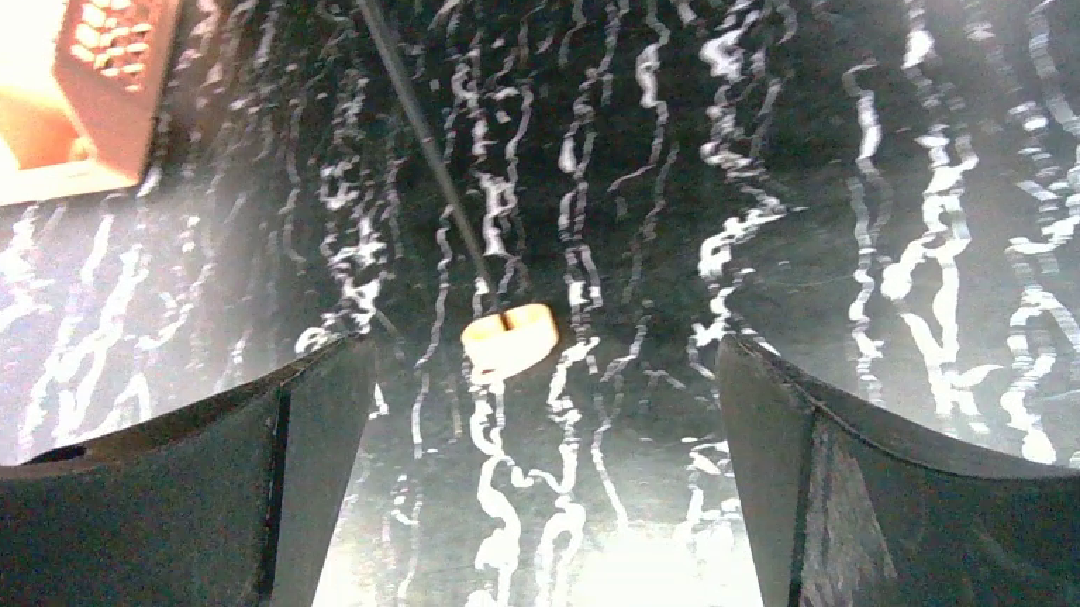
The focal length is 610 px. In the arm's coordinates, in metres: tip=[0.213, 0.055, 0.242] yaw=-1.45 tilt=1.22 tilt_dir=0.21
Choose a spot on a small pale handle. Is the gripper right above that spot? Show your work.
Small pale handle: at (504, 352)
Going straight down, the gripper lands at: (655, 428)
Gap right in the picture: about -0.087 m
Gap up in the picture: about 0.047 m
Picture right, in the arm's axes = (cos(yaw), sin(yaw)) = (cos(-1.45), sin(-1.45)) = (0.121, -0.993)
Picture up, in the arm's axes = (-sin(yaw), cos(yaw)) = (0.993, 0.121)
Move = gap right * picture right + gap up * picture up = -0.087 * (0.121, -0.993) + 0.047 * (0.993, 0.121) = (0.036, 0.092) m
New position = tip + move = (0.213, 0.055) + (0.036, 0.092) = (0.249, 0.147) m
Length of the move = sqrt(0.036^2 + 0.092^2) = 0.099 m
Lined up (within 0.02 m)? 0.099 >= 0.02, so no
